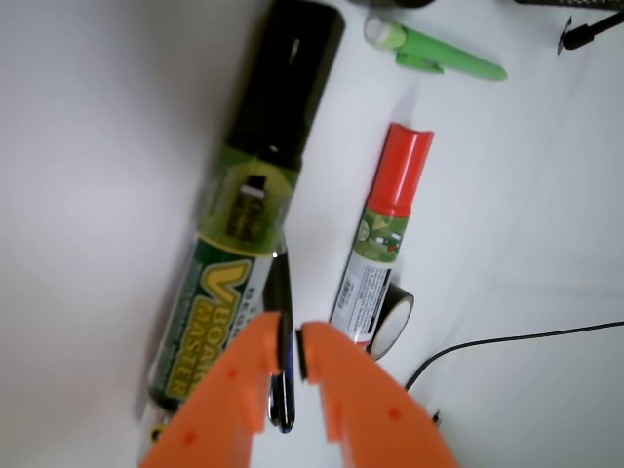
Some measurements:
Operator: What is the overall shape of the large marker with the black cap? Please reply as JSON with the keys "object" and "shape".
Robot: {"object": "large marker with black cap", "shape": "cylindrical"}
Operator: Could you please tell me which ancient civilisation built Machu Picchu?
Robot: The Inca
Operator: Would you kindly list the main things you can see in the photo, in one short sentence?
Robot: There are two board markers, a dark pen, a green pen-like item, a roll of dark tape, a thin black cable and an orange gripper on a white surface.
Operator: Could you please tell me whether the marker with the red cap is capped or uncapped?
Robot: The red marker is capped.
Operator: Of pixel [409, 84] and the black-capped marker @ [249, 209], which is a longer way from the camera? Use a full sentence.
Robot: Measured from the camera, the farther of pixel [409, 84] and the black-capped marker @ [249, 209] is pixel [409, 84].
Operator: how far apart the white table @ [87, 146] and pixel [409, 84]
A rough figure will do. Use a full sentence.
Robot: The Euclidean distance from the white table @ [87, 146] to pixel [409, 84] measures 116 millimetres.
